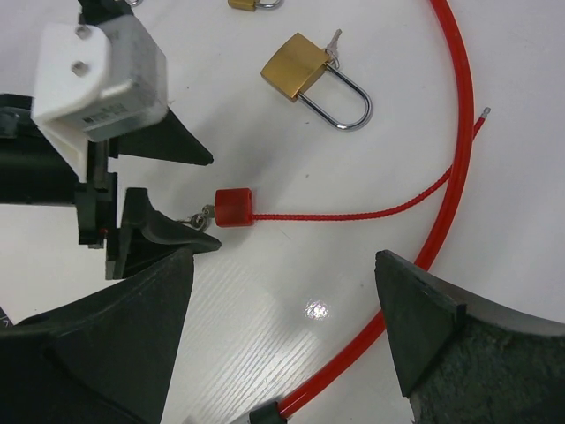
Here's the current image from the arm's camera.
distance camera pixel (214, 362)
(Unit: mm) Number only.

293

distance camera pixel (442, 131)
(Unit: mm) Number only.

316

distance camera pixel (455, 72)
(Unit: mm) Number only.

321

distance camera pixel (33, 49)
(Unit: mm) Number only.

422

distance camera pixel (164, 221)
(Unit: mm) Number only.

213

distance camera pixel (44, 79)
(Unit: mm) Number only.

133

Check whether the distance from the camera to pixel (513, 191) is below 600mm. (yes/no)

yes

